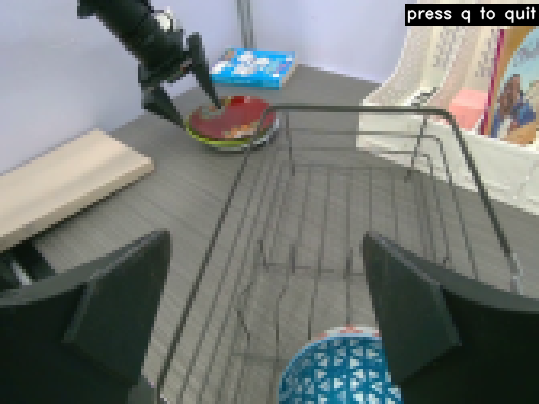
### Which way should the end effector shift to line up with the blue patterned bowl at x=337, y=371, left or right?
It's right for the blue patterned bowl at x=337, y=371.

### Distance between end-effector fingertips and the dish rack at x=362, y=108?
Something like 360 millimetres.

